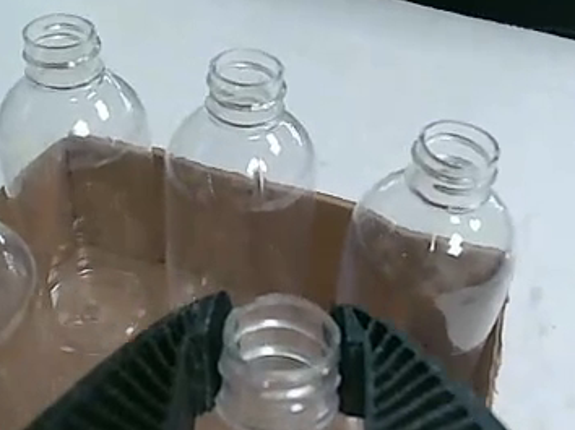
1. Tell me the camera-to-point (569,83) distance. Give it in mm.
roughly 388 millimeters
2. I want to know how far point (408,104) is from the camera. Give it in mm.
roughly 367 millimeters
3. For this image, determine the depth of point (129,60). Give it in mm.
roughly 381 millimeters
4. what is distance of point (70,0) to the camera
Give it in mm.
roughly 421 millimeters
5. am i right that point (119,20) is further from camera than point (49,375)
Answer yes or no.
yes
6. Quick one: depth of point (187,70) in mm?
roughly 377 millimeters
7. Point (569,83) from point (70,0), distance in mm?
roughly 282 millimeters
